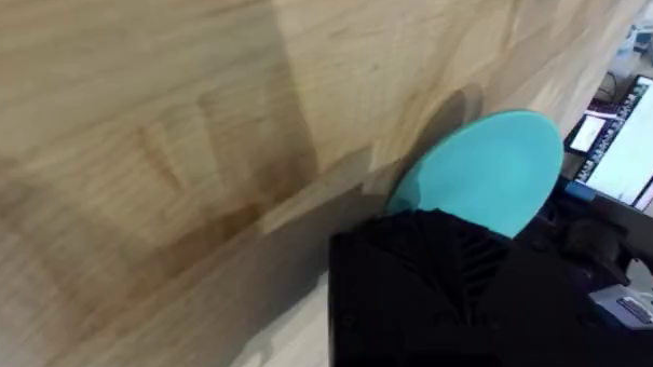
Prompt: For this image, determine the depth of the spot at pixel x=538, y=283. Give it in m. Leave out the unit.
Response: 0.142

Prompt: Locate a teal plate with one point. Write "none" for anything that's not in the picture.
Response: x=493, y=167

